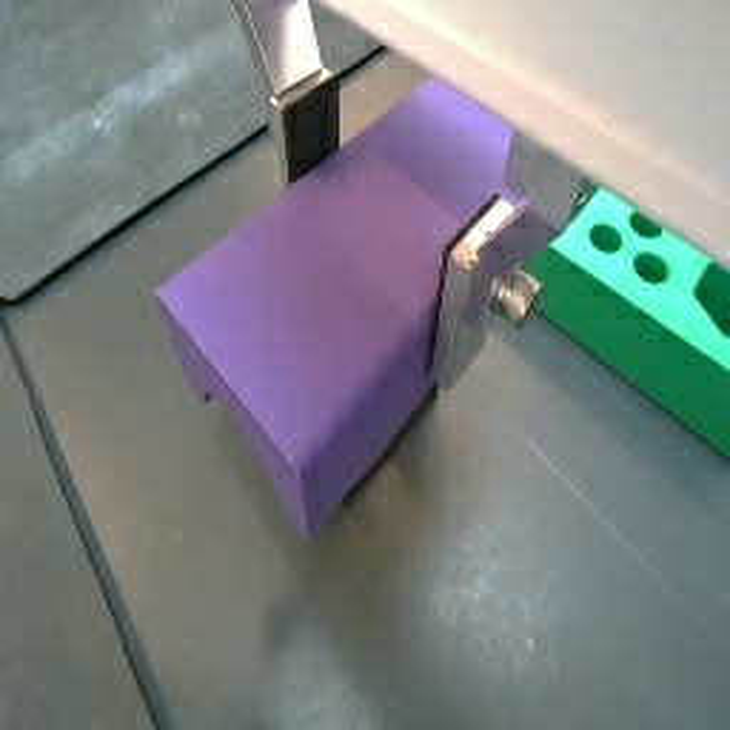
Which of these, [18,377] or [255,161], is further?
[255,161]

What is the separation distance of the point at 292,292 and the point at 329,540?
0.182m

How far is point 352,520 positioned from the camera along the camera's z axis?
0.283 m

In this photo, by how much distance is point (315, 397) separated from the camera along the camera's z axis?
10.9 centimetres

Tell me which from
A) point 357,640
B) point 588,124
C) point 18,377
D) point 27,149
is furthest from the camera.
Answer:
point 27,149

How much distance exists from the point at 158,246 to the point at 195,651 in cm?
26.5

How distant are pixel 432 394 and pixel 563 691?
15.0 centimetres

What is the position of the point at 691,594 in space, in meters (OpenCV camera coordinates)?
(0.192, 0.098, 0.252)

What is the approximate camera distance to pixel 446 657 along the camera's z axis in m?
0.247

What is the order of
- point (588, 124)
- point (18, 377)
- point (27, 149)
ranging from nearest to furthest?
1. point (588, 124)
2. point (18, 377)
3. point (27, 149)

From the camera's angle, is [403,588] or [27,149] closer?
[403,588]

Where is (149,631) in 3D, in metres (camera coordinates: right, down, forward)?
(-0.123, 0.119, 0.262)

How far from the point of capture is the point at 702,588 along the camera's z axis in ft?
0.829

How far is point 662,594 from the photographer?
0.253 metres

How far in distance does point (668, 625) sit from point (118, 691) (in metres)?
0.301

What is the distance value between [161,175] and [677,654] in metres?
0.474

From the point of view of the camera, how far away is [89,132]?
39.4 centimetres

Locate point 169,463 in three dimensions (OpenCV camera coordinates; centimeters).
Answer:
(-13.0, 5.1, 30.8)

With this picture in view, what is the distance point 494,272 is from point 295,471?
6.2 centimetres

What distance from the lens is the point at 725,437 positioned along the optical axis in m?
0.277

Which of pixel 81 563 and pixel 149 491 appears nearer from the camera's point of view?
pixel 81 563

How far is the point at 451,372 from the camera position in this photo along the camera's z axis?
134 millimetres

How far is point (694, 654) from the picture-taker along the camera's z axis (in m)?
0.239
